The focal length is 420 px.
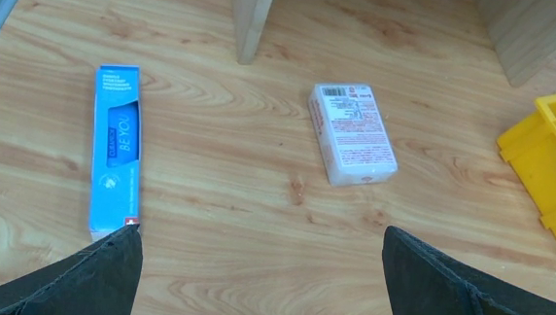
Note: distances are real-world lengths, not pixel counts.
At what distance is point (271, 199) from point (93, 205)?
0.161 meters

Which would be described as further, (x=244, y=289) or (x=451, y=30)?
(x=451, y=30)

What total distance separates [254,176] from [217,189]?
0.131 ft

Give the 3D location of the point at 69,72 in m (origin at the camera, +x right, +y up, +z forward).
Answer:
(-0.207, 0.084, 0.414)

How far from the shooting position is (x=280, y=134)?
1.465 ft

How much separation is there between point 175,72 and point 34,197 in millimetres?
188

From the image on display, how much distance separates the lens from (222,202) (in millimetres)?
390

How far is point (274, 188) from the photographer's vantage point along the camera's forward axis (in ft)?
1.356

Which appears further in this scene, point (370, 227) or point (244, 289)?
point (370, 227)

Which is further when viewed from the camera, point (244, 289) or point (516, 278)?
point (516, 278)

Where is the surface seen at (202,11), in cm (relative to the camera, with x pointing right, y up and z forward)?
(-8.9, 17.1, 50.2)

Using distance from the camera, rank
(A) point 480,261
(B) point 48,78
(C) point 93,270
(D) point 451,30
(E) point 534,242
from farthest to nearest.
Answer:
(D) point 451,30 > (E) point 534,242 > (A) point 480,261 > (B) point 48,78 > (C) point 93,270

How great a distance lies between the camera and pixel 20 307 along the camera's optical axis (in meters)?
0.073

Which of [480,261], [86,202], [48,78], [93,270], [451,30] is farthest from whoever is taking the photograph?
[451,30]

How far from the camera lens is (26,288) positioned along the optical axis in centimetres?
8.5

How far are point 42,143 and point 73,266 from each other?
31.9 centimetres

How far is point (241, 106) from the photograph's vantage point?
451 mm

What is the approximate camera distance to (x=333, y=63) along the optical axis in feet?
1.704

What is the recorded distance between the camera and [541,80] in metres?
0.621

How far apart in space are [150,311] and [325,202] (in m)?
0.193

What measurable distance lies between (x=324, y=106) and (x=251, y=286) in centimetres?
19.9

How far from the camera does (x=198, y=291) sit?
345mm

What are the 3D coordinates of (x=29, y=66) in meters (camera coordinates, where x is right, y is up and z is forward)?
(-0.242, 0.088, 0.404)
